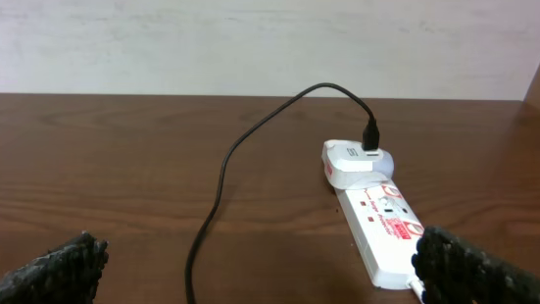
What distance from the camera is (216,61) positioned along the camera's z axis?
57.7 centimetres

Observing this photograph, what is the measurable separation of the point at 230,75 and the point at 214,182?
0.278 meters

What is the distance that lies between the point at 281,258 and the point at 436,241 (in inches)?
8.85

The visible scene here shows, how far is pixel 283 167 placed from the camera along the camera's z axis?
422 millimetres

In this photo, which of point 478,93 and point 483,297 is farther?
point 478,93

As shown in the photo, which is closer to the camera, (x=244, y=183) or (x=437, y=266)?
(x=437, y=266)

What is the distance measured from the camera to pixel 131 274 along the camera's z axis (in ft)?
0.887

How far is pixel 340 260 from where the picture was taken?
0.300 meters

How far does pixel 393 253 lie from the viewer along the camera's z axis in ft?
0.912

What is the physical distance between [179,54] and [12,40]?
0.961 ft

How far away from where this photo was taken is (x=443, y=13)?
0.571 metres

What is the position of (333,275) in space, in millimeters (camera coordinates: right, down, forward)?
(55, 108, 285)

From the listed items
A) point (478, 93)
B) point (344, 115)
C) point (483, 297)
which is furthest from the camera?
point (478, 93)

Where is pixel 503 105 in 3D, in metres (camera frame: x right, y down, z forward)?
(0.457, -0.092, 0.648)

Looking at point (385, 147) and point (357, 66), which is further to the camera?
point (357, 66)

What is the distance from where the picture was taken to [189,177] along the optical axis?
0.390 meters

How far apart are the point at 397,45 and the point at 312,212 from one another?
403mm

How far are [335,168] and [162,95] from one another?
0.401m

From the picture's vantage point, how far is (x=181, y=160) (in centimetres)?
42.0

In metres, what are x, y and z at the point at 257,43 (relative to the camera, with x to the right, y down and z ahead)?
(-0.023, -0.195, 0.568)

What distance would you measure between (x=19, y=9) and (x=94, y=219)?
0.429m

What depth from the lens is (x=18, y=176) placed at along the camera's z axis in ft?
1.218

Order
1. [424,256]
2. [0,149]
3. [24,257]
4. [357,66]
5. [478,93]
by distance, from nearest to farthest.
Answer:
1. [424,256]
2. [24,257]
3. [0,149]
4. [357,66]
5. [478,93]
